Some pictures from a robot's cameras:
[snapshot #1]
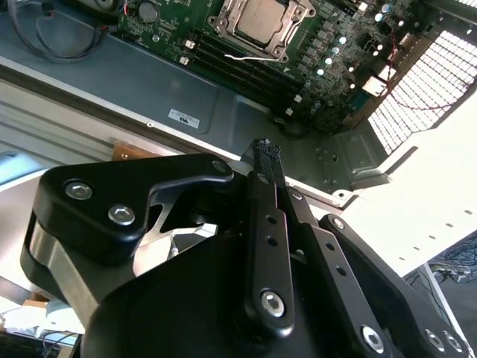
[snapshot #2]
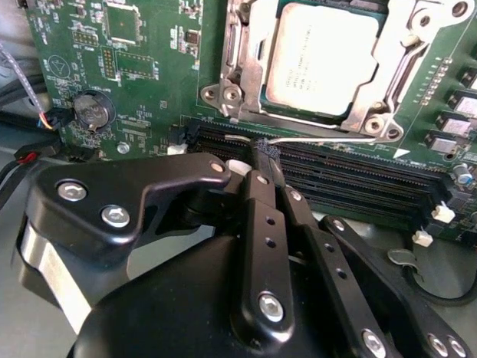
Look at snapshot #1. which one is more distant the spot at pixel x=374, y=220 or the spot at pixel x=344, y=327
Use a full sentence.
Of the spot at pixel x=374, y=220 and the spot at pixel x=344, y=327, the one farther from the camera is the spot at pixel x=374, y=220.

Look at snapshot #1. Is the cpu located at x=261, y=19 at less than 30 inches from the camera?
yes

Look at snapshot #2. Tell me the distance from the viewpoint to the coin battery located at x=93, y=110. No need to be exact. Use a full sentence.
The z-distance from the camera to the coin battery located at x=93, y=110 is 7 inches.

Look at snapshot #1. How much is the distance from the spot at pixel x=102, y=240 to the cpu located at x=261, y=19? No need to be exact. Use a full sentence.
The vector from the spot at pixel x=102, y=240 to the cpu located at x=261, y=19 has a length of 12 inches.

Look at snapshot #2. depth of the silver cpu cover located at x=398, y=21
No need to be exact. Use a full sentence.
The camera depth at the silver cpu cover located at x=398, y=21 is 5 inches.

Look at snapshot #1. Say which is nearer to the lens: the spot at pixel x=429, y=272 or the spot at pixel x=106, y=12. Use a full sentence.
Checking the spot at pixel x=429, y=272 against the spot at pixel x=106, y=12, the one with less depth is the spot at pixel x=106, y=12.

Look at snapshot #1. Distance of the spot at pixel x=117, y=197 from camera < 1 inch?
no

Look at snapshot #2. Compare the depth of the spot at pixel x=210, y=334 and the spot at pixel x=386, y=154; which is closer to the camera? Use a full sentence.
Of the spot at pixel x=210, y=334 and the spot at pixel x=386, y=154, the lower depth value goes to the spot at pixel x=210, y=334.

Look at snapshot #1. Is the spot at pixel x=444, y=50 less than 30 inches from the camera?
yes

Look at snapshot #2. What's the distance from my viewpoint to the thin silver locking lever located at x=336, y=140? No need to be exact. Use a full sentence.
In camera coordinates, the thin silver locking lever located at x=336, y=140 has a depth of 6 inches.

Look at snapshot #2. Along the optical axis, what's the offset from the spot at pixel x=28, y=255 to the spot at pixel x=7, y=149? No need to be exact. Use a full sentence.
The depth gap between the spot at pixel x=28, y=255 and the farther spot at pixel x=7, y=149 is 5 inches.

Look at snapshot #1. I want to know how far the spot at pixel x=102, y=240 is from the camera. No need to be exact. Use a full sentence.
The estimated depth of the spot at pixel x=102, y=240 from the camera is 3 inches.

